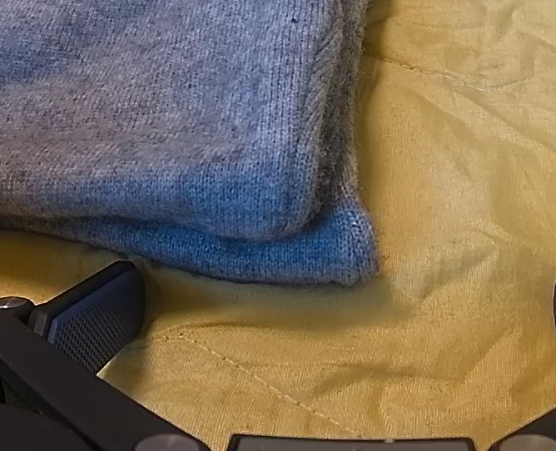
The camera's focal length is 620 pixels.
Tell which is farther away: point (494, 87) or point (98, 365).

point (494, 87)

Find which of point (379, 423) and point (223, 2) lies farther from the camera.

point (223, 2)

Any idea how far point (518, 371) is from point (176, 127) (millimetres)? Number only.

100

